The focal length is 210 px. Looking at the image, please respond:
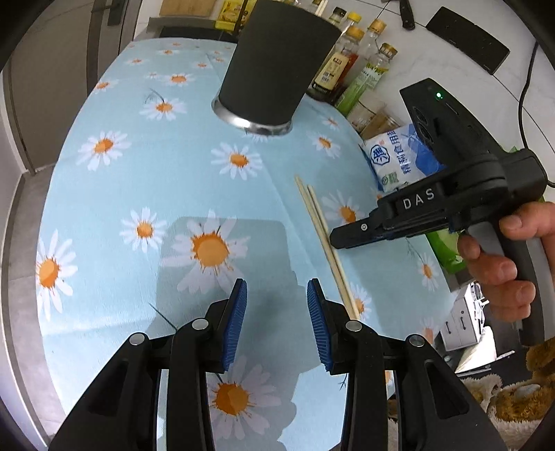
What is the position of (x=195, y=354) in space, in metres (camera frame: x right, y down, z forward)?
(-0.028, 0.042, 0.061)

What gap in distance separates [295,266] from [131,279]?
0.405 ft

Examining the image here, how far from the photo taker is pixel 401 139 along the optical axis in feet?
0.956

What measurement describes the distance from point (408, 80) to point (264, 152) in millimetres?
363

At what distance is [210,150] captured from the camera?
0.199 m

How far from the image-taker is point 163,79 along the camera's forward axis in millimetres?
242

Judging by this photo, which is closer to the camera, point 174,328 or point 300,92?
point 174,328

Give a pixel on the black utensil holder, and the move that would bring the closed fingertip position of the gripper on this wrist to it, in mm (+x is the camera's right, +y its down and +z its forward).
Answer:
[274,65], offset (-5, -209, 45)

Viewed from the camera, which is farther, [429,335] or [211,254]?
[429,335]

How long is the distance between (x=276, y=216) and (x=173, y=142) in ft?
0.428

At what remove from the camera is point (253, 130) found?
0.240m

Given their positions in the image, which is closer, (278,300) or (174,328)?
(174,328)

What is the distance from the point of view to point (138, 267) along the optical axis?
120 mm

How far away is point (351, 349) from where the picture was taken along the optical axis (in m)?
0.069

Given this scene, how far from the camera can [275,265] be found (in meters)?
0.164

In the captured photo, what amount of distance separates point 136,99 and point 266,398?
351 mm

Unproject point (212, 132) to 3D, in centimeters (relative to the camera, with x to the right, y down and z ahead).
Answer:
(-7.4, -11.2, 21.4)

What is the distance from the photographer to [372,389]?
0.046 m
